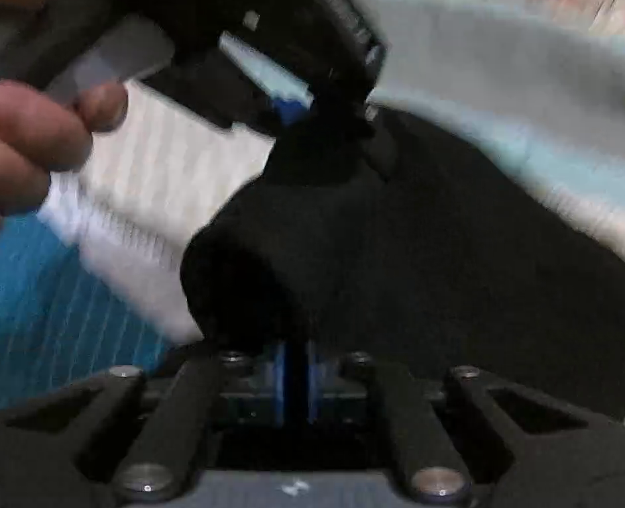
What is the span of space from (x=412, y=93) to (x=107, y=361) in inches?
19.07

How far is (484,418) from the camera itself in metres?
0.072

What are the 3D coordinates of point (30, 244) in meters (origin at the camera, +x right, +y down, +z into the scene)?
(-0.213, -0.003, 0.327)

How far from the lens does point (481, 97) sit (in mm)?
567

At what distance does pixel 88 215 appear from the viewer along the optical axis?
1.176 ft

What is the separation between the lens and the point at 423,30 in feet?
2.090

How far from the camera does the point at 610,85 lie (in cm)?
50.5

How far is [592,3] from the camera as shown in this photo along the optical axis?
0.706 metres

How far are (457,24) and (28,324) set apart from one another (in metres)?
0.634

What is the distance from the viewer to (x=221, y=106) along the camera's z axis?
18.4 cm

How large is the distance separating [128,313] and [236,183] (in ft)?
0.513

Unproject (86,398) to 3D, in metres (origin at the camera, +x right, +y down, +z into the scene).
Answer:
(-0.040, 0.026, 0.078)

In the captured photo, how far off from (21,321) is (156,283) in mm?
92

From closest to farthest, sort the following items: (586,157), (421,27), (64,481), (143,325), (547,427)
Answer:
(64,481)
(547,427)
(143,325)
(586,157)
(421,27)

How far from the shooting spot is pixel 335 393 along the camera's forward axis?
0.291 ft

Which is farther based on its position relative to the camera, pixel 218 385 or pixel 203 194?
pixel 203 194

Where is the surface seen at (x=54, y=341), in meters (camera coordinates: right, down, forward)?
(-0.149, 0.054, 0.254)

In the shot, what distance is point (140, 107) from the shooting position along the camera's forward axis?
561 millimetres

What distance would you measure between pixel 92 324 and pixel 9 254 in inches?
4.50

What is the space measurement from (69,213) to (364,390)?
13.58 inches

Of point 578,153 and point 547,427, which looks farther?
point 578,153

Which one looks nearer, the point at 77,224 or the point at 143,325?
the point at 143,325

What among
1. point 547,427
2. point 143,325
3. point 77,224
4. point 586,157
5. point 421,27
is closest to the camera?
point 547,427
